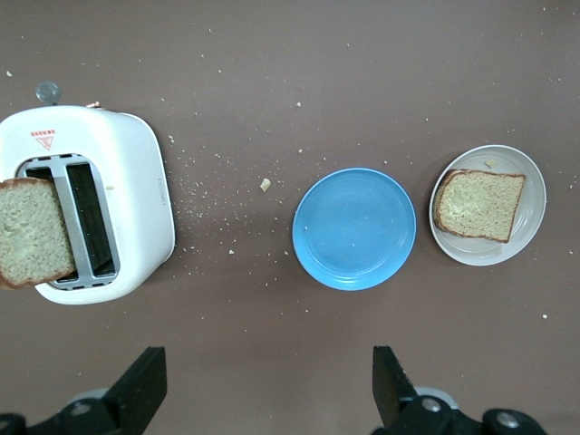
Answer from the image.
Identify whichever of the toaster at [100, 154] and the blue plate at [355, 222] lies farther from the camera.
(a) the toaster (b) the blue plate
(b)
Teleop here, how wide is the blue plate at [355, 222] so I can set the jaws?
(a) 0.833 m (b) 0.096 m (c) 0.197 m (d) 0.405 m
(c)
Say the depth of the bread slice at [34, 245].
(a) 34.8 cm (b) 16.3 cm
(a)
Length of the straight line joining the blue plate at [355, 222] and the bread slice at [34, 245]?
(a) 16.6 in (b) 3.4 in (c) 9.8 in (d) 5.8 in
(a)
